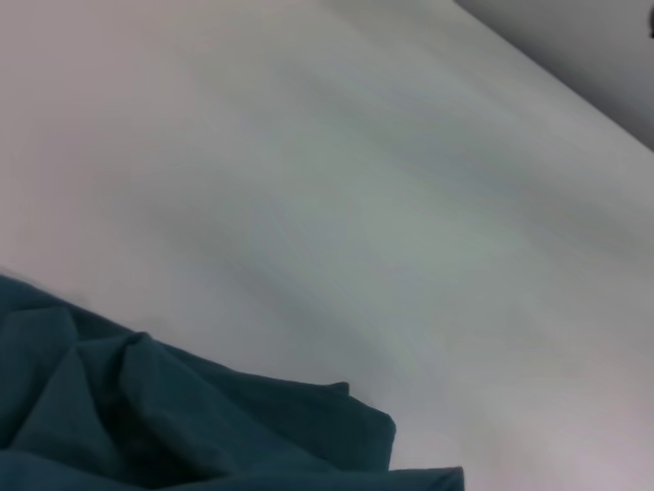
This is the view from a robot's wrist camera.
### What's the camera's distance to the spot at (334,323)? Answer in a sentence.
The camera's distance to the spot at (334,323) comes out to 34.1cm.

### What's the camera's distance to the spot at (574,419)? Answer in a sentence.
The camera's distance to the spot at (574,419) comes out to 36.8cm.

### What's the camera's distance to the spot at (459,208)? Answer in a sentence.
The camera's distance to the spot at (459,208) comes out to 41.8cm.

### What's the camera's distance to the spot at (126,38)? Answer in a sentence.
The camera's distance to the spot at (126,38) comes out to 38.8cm.

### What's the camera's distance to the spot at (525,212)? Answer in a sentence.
The camera's distance to the spot at (525,212) comes out to 43.9cm.

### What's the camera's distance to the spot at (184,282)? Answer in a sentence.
The camera's distance to the spot at (184,282) comes out to 32.2cm.

